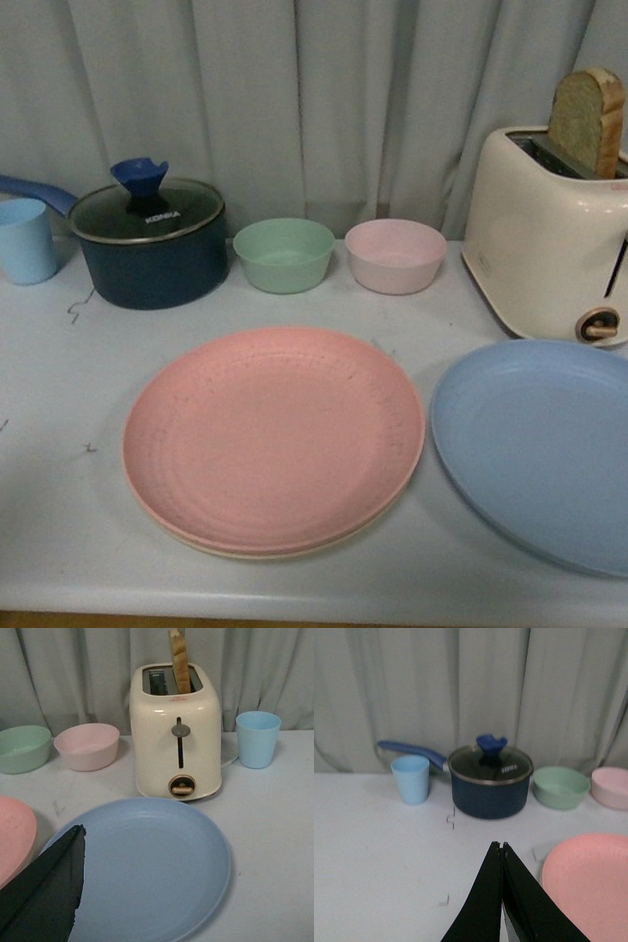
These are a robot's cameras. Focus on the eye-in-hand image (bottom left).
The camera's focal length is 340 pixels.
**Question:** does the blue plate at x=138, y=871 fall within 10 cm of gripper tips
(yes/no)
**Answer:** no

